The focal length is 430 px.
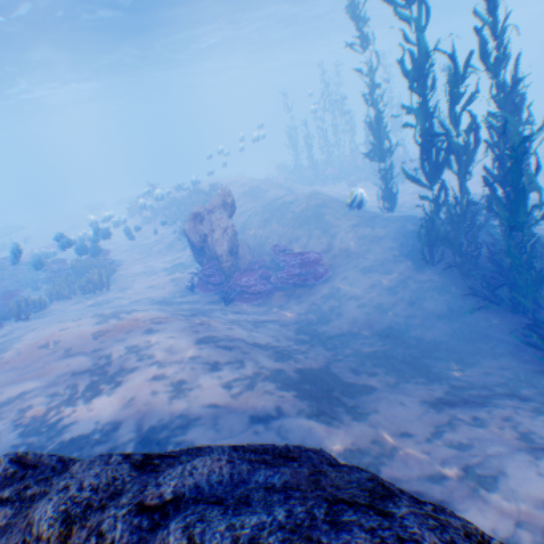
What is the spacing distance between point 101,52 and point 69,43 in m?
4.44

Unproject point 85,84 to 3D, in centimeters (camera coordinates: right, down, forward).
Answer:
(-1925, -1935, 4208)

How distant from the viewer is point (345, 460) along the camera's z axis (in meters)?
4.37

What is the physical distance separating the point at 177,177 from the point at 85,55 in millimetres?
39242

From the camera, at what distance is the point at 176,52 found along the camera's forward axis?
3734cm

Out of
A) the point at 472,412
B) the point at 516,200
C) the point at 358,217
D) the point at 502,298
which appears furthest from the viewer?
the point at 358,217

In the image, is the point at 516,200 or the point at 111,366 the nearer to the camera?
the point at 111,366

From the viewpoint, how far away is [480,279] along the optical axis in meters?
9.14

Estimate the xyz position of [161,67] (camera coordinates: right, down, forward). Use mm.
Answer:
(-11404, -21033, 42277)

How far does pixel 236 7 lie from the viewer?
28262mm

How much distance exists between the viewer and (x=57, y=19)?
2268 cm

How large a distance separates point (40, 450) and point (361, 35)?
12699 mm

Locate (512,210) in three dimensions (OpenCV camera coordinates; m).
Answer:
(4.14, -1.08, 7.61)

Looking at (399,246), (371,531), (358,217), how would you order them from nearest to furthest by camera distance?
(371,531)
(399,246)
(358,217)

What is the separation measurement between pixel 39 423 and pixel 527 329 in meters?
7.55

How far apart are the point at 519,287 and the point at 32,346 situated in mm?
9047

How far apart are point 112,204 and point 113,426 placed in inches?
1802

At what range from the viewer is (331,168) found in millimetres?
31621

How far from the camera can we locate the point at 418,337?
27.8 feet

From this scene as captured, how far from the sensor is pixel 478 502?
3929 millimetres

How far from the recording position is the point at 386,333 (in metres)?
8.81

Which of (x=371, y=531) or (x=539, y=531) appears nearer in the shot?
(x=371, y=531)

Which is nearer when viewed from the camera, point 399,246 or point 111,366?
point 111,366
